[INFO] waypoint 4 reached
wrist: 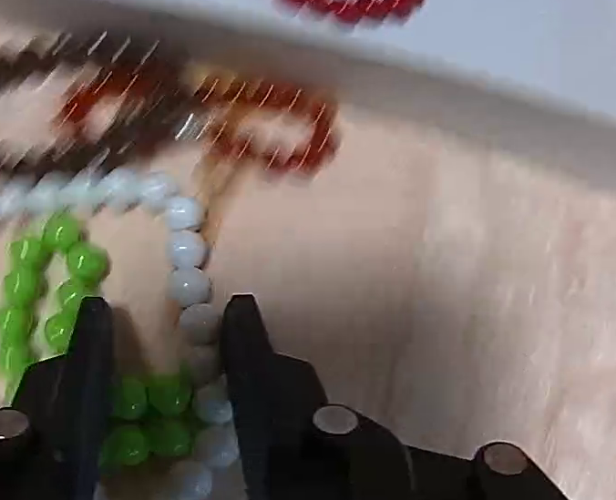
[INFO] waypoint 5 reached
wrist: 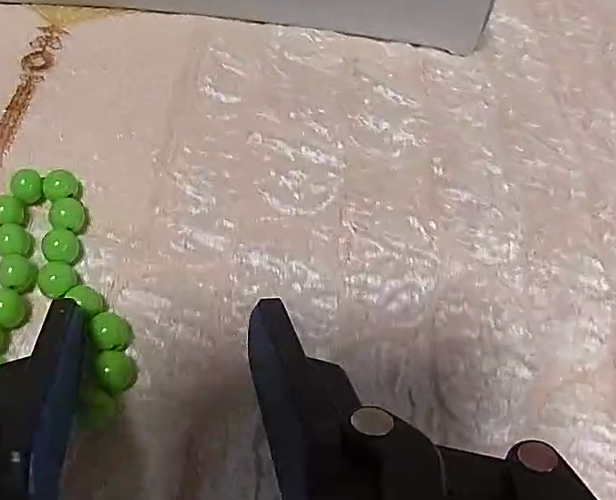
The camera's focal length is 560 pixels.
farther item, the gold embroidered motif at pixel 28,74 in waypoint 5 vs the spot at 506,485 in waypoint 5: the gold embroidered motif at pixel 28,74 in waypoint 5
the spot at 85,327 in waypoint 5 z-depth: 116 millimetres
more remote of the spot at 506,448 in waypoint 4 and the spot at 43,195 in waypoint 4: the spot at 43,195 in waypoint 4
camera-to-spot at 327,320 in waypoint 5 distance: 135 millimetres
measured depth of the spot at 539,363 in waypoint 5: 136 millimetres
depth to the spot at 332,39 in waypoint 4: 133 millimetres
